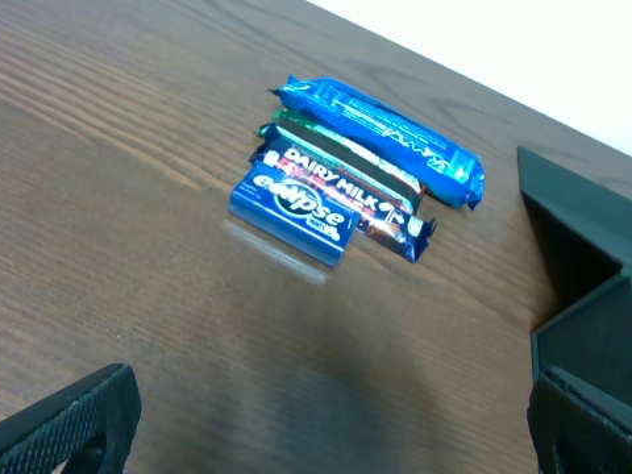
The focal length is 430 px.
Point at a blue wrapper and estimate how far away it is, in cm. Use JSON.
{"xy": [277, 203], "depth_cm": 26.6}
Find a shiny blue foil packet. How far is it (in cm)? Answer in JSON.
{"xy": [447, 166], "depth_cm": 32.6}
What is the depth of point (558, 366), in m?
0.262
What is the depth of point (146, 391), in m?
0.197
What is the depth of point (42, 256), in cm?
21.9
